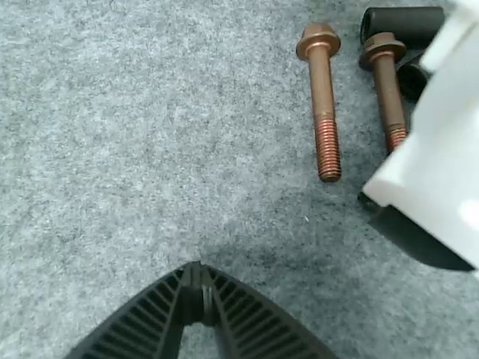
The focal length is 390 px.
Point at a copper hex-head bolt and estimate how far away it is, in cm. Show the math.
Position in the image: (318, 43)
Endpoints: (318, 23), (318, 167)
Span in pixels = 167 − 23 = 144 px
True span ≈ 6.9 cm
Distance = focal length × true span ÷ span in pixels = 390 × 6.9 ÷ 144 = 18.7 cm
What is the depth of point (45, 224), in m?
0.170
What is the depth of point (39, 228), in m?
0.170
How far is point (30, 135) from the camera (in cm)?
18.5
